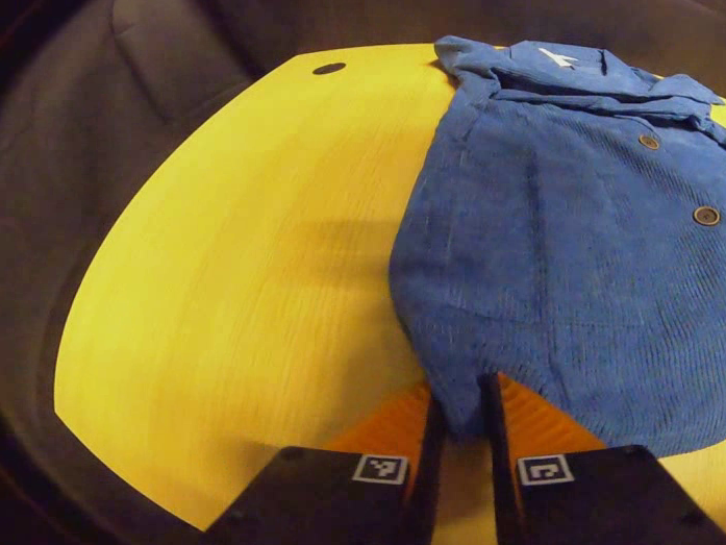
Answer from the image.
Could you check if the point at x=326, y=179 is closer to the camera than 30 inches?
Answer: yes
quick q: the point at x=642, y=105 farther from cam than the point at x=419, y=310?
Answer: yes
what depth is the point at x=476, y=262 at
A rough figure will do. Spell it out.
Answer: seven inches
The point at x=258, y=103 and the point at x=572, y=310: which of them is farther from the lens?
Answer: the point at x=258, y=103
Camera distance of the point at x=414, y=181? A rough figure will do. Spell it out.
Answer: ten inches
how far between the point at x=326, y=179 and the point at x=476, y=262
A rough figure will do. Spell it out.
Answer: six inches
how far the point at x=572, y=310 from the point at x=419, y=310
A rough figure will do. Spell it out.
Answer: three inches
